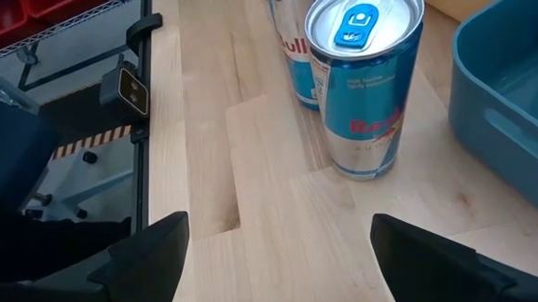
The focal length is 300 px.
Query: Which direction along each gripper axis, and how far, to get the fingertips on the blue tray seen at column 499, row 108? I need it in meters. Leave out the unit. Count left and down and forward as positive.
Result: [-0.122, -0.030, 0.067]
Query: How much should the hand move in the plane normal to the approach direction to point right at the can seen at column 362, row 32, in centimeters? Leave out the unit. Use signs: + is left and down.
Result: [-3.9, -6.6]
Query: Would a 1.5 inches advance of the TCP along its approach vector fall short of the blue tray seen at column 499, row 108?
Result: yes
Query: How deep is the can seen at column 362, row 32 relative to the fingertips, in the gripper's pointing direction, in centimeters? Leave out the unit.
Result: 5.4
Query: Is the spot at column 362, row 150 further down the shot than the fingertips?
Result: no
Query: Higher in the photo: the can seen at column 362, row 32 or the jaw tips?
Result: the can seen at column 362, row 32
